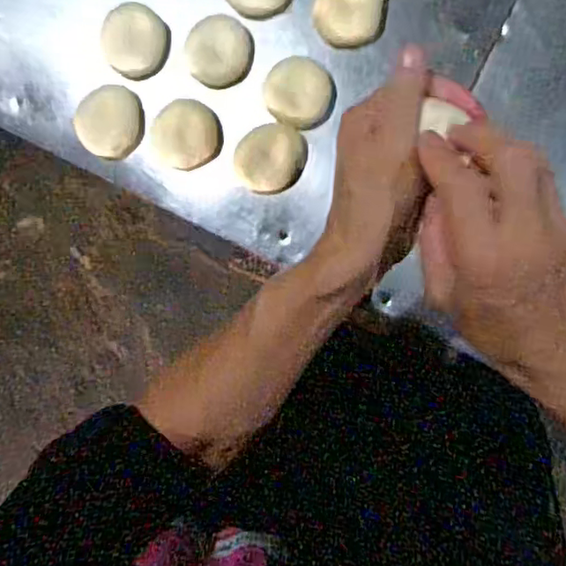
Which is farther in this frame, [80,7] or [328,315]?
[80,7]

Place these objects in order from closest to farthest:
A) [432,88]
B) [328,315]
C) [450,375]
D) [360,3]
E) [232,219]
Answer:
[432,88], [328,315], [450,375], [360,3], [232,219]

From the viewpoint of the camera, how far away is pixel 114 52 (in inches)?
21.70

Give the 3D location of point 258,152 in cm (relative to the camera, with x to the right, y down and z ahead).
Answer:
(-2.3, -12.1, 55.4)

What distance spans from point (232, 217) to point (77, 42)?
23.9cm

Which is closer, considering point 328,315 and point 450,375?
point 328,315

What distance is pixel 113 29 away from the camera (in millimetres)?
541

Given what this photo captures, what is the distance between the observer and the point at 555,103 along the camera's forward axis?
21.14 inches

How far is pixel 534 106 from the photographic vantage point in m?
0.54

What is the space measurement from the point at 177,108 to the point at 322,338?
28.4cm

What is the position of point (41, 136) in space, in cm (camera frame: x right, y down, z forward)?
(-24.6, -15.0, 60.4)

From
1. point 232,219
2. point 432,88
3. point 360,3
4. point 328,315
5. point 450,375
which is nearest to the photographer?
point 432,88

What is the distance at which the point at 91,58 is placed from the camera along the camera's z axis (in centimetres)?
59.6

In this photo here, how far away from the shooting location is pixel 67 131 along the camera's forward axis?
2.001 ft

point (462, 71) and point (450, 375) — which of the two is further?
point (462, 71)

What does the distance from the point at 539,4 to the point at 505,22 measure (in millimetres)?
34

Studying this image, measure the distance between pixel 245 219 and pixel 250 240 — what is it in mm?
21

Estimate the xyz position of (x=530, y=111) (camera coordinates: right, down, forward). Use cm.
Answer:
(22.5, -15.6, 54.0)

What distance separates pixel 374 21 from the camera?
53.0cm

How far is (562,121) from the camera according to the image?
21.07 inches

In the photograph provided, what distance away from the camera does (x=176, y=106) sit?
21.51 inches

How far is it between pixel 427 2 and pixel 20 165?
0.39m

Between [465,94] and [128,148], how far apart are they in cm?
34.8
